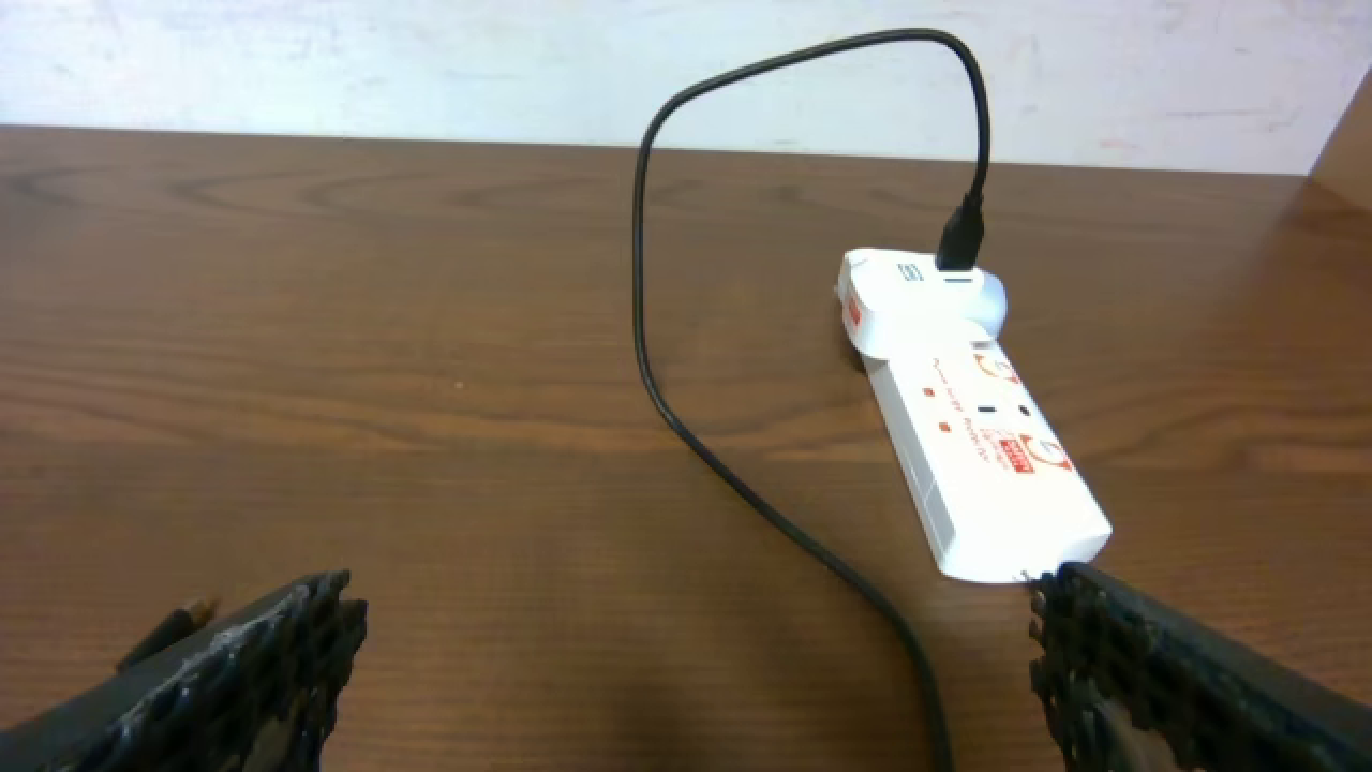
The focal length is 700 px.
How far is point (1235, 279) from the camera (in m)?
0.435
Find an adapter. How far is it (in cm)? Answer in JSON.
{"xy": [1012, 517], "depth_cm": 23.8}
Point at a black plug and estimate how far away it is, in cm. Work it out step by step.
Location: (959, 245)
Endpoints: (951, 272), (975, 198)
Size in pixels = √((975 − 951)² + (272 − 198)²) = 78 px
Real size ≈ 3.3 cm
Depth = focal length × real size ÷ size in pixels = 700 × 3.3 ÷ 78 = 29.6 cm
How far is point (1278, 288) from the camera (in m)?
0.428
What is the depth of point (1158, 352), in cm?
37.4
